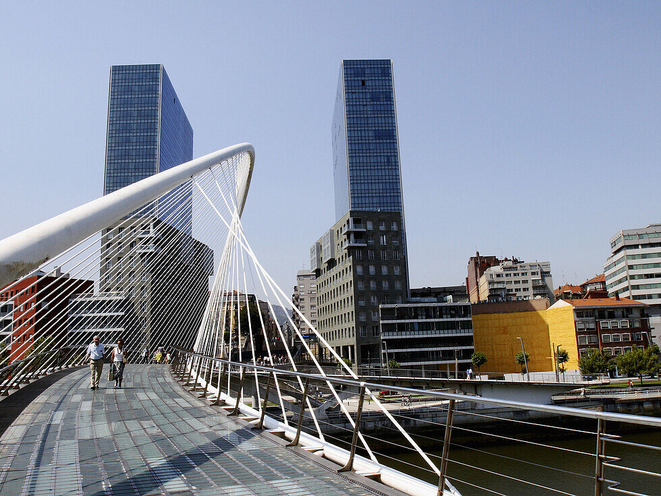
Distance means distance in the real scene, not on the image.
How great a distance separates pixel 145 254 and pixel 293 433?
779 inches

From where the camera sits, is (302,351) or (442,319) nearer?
(442,319)

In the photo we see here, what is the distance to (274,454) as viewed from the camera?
561cm

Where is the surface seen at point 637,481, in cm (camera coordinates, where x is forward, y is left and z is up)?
(1962, -1155, -879)

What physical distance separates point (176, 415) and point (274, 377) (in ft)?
7.33

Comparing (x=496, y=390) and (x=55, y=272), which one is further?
(x=496, y=390)

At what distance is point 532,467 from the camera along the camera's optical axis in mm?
22707

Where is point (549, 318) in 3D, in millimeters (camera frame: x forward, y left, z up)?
(59616, -25155, -8089)

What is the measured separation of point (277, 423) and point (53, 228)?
4.24 m

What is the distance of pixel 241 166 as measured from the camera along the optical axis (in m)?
21.3

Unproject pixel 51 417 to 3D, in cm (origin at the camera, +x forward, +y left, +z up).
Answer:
(843, 465, -282)

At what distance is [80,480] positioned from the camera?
4649mm

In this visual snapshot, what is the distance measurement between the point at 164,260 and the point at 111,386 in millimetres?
8670

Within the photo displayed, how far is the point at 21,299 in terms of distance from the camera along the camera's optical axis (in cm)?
3563

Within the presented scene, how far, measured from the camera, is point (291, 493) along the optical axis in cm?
420

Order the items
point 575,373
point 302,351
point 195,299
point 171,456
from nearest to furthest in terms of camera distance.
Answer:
point 171,456
point 195,299
point 575,373
point 302,351

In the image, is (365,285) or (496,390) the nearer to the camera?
(496,390)

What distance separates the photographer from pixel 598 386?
137ft

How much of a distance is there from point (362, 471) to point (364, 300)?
57.2 metres

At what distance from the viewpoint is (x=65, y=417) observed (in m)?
8.34

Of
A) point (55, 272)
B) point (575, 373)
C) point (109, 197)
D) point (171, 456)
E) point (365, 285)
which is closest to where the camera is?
point (171, 456)

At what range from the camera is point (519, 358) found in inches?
2302

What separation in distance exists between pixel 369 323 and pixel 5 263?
58.1m
